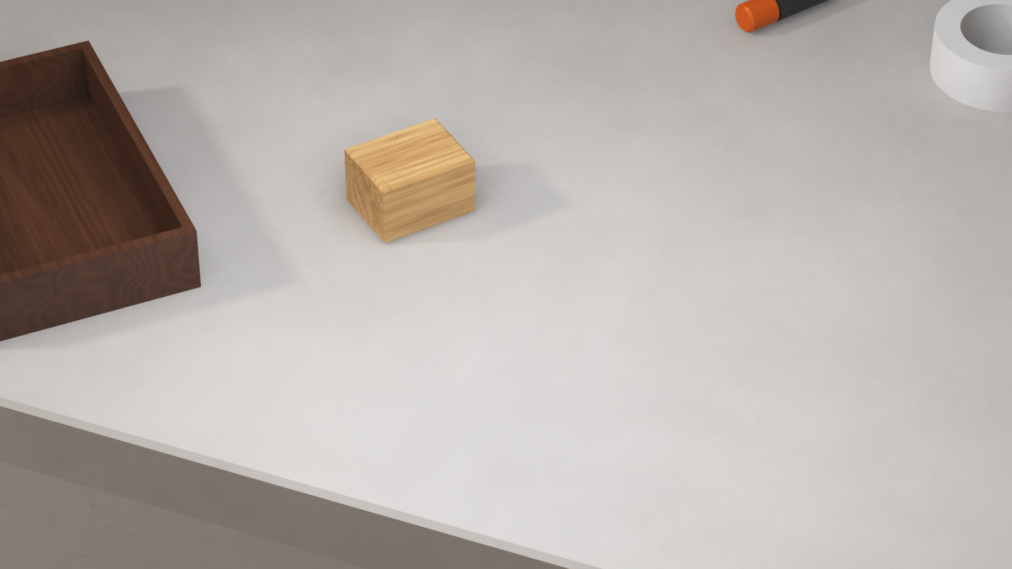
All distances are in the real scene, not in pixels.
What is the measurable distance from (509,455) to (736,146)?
0.592 feet

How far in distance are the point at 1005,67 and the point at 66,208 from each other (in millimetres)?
339

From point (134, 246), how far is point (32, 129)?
105 mm

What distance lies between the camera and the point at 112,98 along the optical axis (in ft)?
3.50

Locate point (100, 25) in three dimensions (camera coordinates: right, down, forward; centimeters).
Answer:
(-15.3, -9.8, 114.1)

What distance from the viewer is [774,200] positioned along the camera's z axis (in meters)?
1.06

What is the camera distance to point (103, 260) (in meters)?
1.00

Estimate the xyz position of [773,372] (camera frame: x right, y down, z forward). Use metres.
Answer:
(0.088, 0.029, 0.994)

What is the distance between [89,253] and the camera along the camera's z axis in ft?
3.28

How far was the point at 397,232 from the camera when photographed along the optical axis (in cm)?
104.3

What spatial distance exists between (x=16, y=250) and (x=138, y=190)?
5.1 cm

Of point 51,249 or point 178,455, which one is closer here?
point 178,455

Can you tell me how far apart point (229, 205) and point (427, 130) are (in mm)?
74

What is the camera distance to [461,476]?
95.6 cm

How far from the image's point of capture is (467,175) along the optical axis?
41.11 inches

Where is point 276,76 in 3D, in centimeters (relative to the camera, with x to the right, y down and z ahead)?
(-8.5, -7.7, 111.7)

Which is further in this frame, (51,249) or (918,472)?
(51,249)

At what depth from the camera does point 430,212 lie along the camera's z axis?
3.430ft

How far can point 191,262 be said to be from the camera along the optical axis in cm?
101.7

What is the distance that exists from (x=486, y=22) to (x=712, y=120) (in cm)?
10.2
